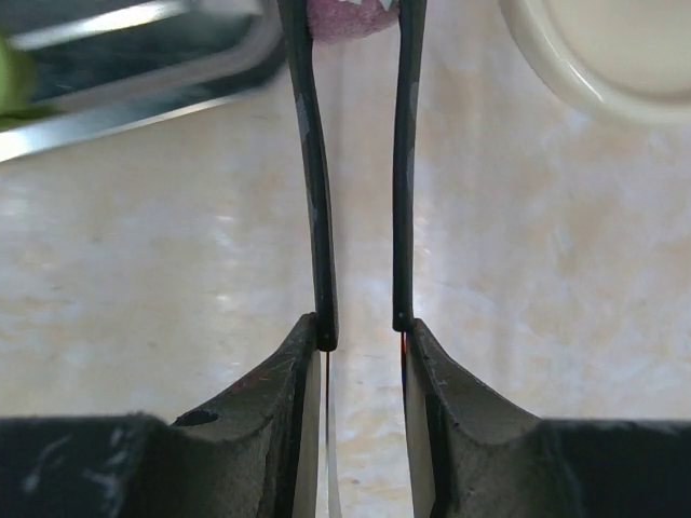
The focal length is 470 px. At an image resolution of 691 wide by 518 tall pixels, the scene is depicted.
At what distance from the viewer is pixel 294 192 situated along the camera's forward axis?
0.217 m

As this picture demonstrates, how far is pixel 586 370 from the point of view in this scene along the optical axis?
0.801 ft

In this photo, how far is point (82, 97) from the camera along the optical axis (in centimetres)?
20.3

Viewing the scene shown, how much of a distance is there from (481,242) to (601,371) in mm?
104

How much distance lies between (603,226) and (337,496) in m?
0.200

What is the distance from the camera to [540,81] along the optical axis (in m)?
0.212

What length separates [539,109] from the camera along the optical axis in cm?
21.5

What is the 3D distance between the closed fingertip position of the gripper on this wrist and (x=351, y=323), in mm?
83

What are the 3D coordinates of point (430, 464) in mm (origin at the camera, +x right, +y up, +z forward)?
(14, -34, 76)

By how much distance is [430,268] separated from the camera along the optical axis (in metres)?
0.228

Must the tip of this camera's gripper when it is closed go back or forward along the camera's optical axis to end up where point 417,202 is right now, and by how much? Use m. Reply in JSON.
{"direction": "forward", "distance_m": 0.072}

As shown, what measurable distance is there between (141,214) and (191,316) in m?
0.052

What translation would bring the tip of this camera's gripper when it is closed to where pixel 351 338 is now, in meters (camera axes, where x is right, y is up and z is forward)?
(-0.004, -0.018, 0.084)

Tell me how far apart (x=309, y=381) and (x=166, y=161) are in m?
0.153

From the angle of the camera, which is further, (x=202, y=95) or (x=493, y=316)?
(x=493, y=316)

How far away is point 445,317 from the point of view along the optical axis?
233 millimetres

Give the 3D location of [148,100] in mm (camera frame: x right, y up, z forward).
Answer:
(-82, 66, 201)

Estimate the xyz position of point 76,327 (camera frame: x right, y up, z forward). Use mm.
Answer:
(-124, -32, 224)

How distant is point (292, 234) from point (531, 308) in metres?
0.127

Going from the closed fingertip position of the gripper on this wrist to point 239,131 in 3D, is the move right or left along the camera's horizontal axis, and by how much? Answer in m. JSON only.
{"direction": "left", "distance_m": 0.054}

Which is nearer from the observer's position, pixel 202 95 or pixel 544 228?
pixel 202 95

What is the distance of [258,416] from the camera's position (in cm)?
7.6

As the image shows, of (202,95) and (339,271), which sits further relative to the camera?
(339,271)

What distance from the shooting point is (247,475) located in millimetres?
50

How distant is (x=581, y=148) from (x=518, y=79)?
4.6 centimetres
